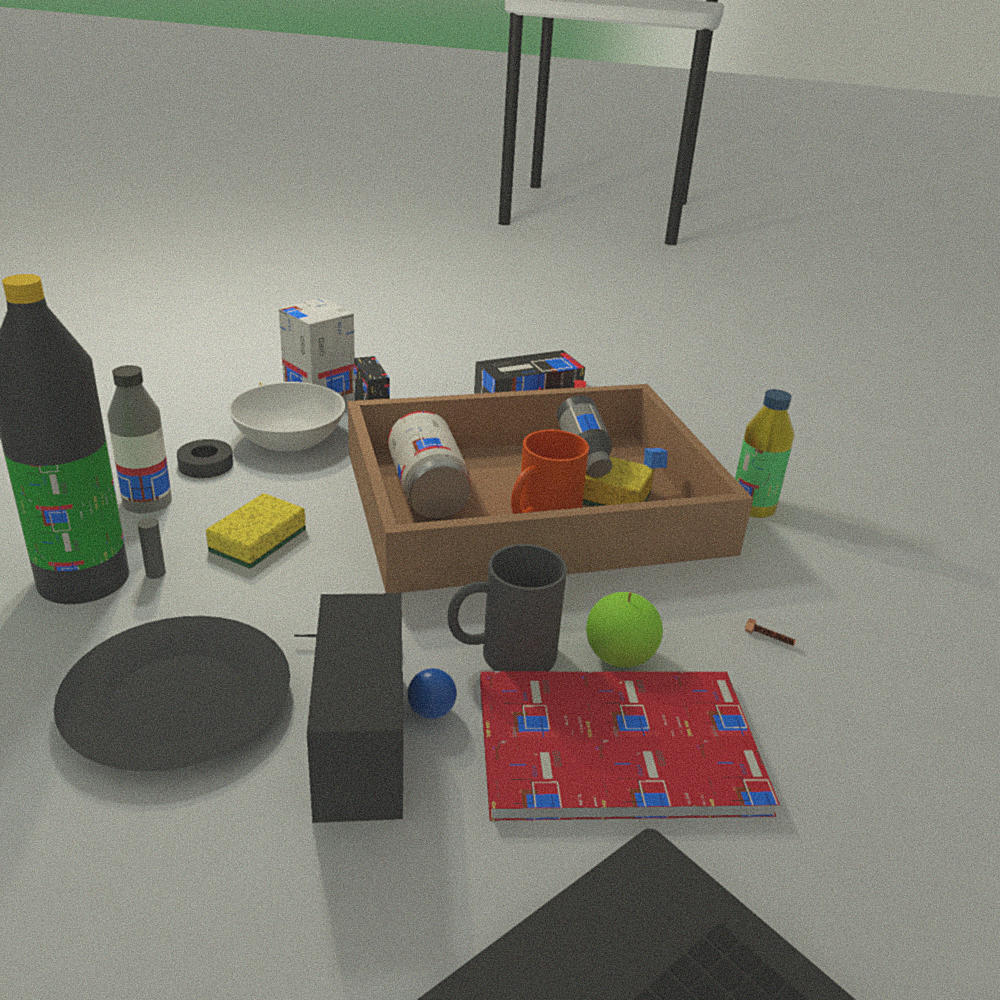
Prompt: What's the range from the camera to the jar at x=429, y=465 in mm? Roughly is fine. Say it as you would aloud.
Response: One thousand fifty-five millimetres

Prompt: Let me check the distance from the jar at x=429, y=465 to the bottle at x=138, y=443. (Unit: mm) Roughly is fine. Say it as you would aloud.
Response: Three hundred fourteen millimetres

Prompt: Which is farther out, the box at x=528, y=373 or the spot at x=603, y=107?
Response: The spot at x=603, y=107

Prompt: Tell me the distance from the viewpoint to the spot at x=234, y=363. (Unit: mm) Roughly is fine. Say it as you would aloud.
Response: One thousand four hundred forty millimetres

